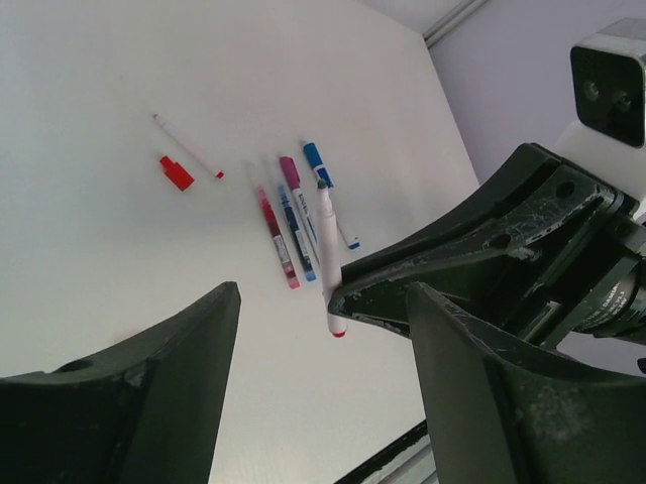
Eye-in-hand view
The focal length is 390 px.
Operator: Which direction, right or left, do you sweep the red pen at pixel x=265, y=206 to get it farther from the gripper, as the camera sees it?
Robot: Left.
Operator: Measuring how far the magenta-capped pen at pixel x=288, y=165 is from the red cap at pixel x=178, y=175, with the tape's end hooked on the red cap at pixel x=178, y=175, which way does the tape run across the photo: left or right?
Robot: Right.
